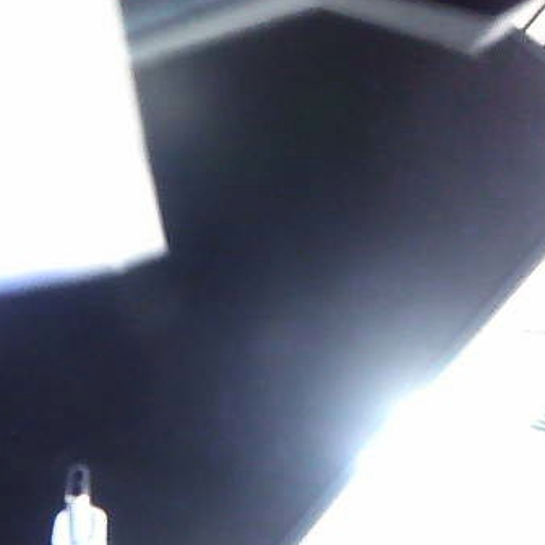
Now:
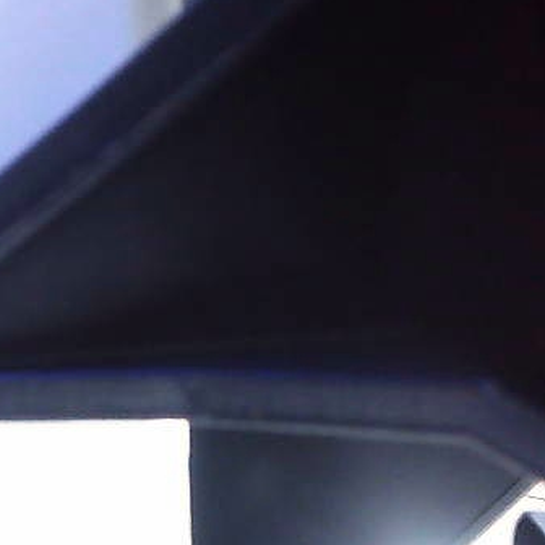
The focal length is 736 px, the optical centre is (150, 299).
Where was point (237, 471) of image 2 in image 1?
[227, 266]
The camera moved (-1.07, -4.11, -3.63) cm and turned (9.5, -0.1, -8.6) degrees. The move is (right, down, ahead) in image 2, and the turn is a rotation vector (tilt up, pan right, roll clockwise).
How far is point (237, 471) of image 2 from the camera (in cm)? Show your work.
Match in image 1: (227, 266)
Lens distortion: small
Without the rotation = (227, 266) rotated by (-9.5, 0.1, 8.6) degrees = (224, 400)
Parallax in y = 400 - 471 = -71 px
Pixels from centre = 400 - 299 = 101 px
Depth = (focal length * move down - pixels from centre * move ahead) / parallax = (736 * (-4.11) - 101 * (-3.63)) / (-71) = (-3024.96 - (-366.63)) / (-71) = -2658.33 / (-71) = 37.4 cm
